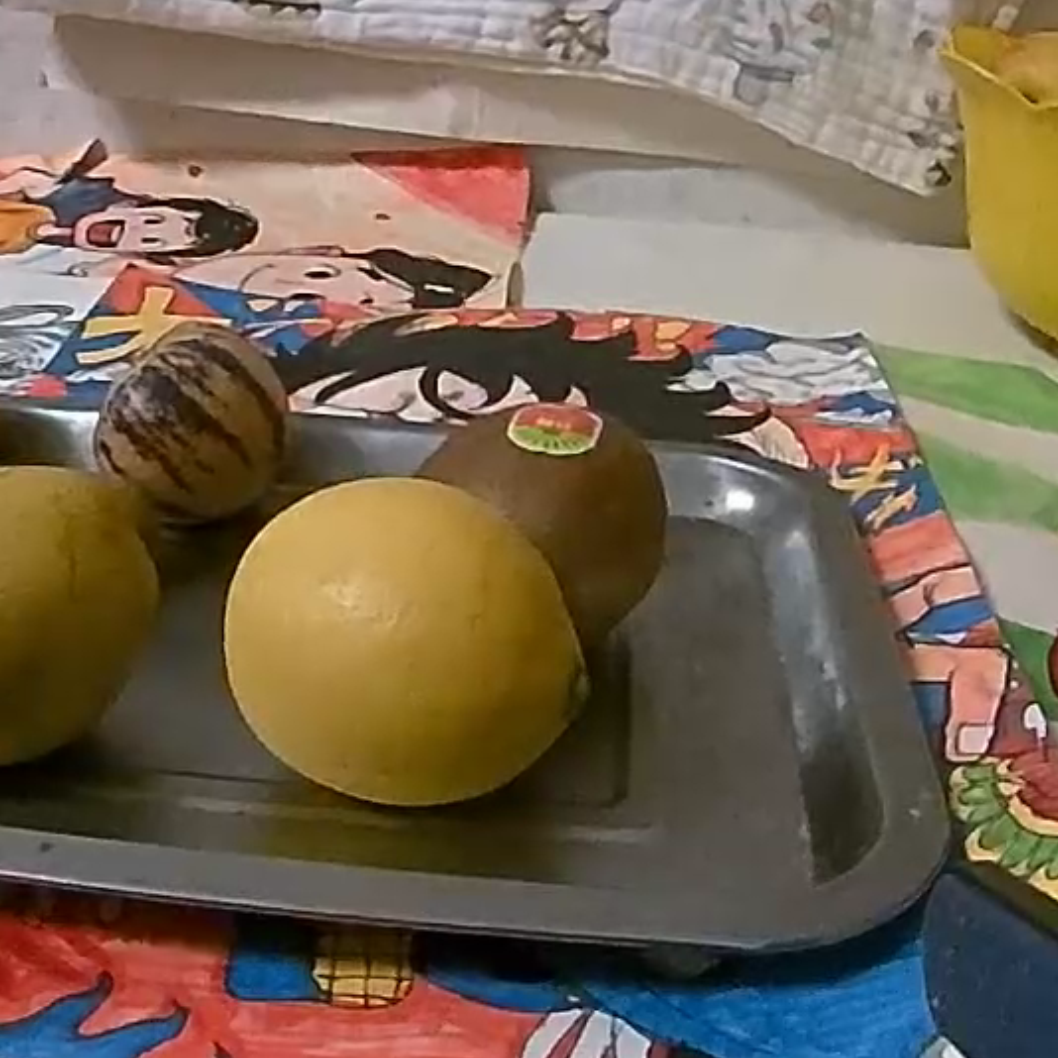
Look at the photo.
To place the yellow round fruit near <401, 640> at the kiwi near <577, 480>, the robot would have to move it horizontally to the right in the image.
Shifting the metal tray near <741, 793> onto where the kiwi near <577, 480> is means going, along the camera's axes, 29 mm to the left, 58 mm up and 20 mm forward.
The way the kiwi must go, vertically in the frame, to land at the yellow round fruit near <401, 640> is down.
